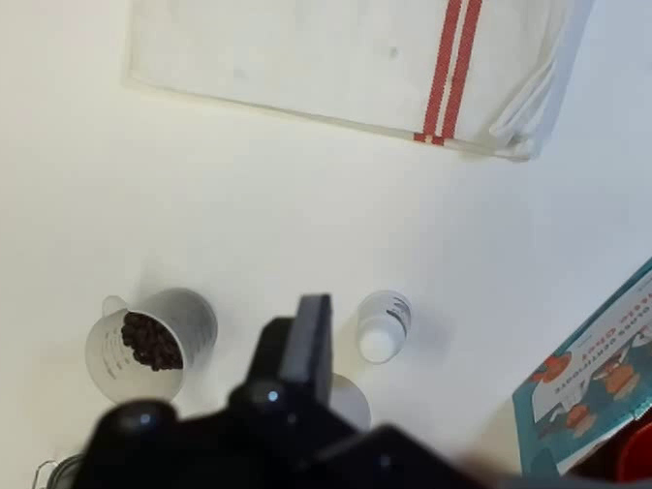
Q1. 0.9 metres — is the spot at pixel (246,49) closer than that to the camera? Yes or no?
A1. Yes.

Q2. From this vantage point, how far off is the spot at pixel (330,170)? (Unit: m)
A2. 0.568 metres.

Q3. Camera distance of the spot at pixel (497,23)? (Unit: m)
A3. 0.513 metres.

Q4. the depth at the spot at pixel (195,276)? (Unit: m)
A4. 0.618 metres.

